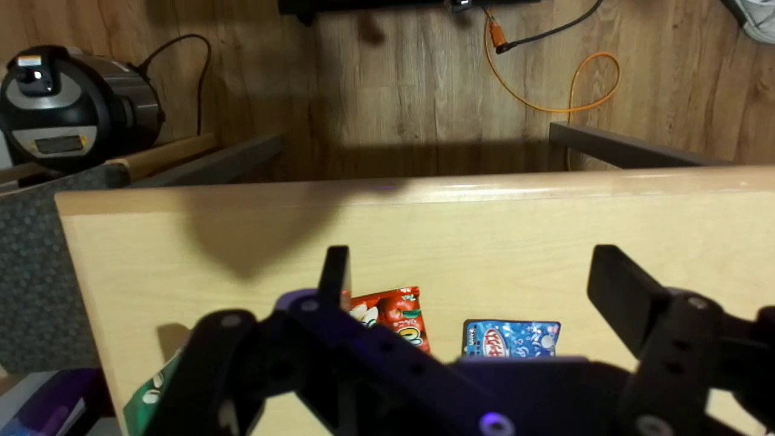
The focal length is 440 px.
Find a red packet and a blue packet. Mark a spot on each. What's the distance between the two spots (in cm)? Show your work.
Red packet: pixel (389, 307), depth: about 54.4 cm
Blue packet: pixel (496, 338), depth: about 55.6 cm
Offset in the image plane: about 14.1 cm
Depth offset = 55.6 - 54.4 = 1.2 cm
Distance = sqrt(offset in the image plane^2 + depth offset^2) = sqrt(14.1^2 + 1.2^2) = 14.2 cm
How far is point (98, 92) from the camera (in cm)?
99.5
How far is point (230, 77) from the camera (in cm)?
119.9
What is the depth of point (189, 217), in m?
0.532
